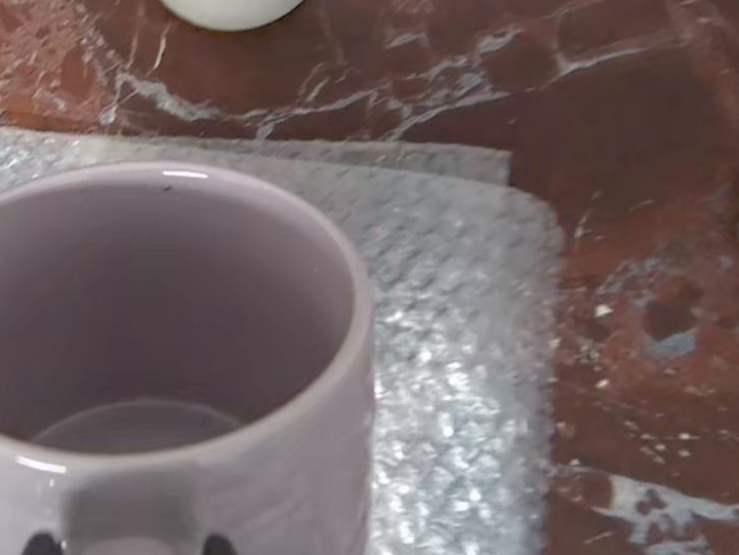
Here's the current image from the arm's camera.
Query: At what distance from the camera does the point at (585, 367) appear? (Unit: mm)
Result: roughly 308 millimeters
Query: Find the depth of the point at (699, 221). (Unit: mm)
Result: roughly 320 millimeters
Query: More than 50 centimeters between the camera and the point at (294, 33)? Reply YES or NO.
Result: NO
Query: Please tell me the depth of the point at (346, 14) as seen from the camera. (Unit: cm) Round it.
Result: roughly 30 centimeters
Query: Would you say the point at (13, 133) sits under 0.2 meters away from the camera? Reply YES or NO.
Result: NO
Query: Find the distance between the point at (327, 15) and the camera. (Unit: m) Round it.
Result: roughly 0.30 meters
